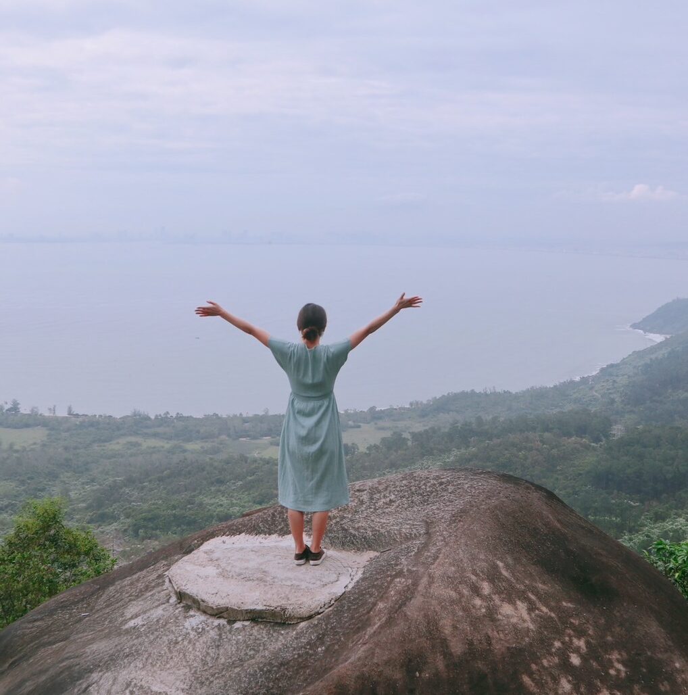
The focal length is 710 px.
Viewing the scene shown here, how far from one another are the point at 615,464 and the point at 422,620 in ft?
154

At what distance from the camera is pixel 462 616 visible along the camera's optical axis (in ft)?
18.2

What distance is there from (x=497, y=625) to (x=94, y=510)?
176ft

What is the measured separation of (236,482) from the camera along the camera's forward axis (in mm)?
58438

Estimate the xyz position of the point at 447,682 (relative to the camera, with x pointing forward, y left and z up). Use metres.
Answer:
(5.09, -0.73, -2.39)

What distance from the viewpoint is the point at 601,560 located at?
6.83 m

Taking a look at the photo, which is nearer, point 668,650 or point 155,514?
point 668,650

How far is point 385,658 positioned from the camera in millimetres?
5199

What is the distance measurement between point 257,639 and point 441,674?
1.60 meters

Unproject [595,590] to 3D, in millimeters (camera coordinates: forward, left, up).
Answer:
(6332, -2227, -2155)

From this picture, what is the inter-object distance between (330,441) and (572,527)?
9.60 feet

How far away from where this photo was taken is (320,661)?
5.44 m

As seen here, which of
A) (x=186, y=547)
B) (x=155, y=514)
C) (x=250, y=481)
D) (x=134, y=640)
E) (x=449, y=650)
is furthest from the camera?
(x=250, y=481)

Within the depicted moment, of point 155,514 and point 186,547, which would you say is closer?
point 186,547

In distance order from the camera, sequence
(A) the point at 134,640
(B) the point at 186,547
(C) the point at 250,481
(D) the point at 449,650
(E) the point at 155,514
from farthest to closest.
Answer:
1. (C) the point at 250,481
2. (E) the point at 155,514
3. (B) the point at 186,547
4. (A) the point at 134,640
5. (D) the point at 449,650

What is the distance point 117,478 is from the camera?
67375 millimetres

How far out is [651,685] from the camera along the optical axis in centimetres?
533

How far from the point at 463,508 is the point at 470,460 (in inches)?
1914

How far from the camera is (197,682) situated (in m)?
5.56

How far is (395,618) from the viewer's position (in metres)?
5.54

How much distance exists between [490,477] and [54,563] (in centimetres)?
1192

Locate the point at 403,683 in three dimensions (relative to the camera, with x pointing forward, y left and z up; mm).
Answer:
(5055, -423, -2381)

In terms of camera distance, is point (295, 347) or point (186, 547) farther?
point (186, 547)
